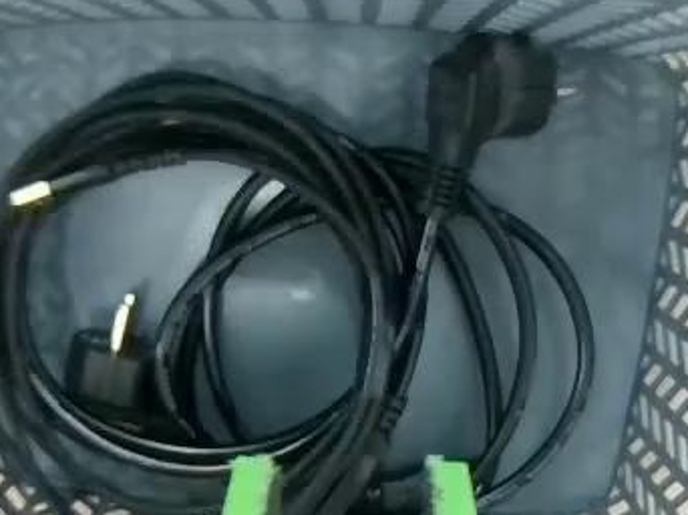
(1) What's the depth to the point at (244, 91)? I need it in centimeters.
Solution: 25.3
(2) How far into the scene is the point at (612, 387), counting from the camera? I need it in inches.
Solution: 11.6
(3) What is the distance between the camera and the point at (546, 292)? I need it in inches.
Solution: 11.2
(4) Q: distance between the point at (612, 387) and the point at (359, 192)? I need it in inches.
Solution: 5.5
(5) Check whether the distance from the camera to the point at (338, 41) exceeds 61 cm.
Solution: no
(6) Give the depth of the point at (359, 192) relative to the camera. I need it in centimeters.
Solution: 25.3
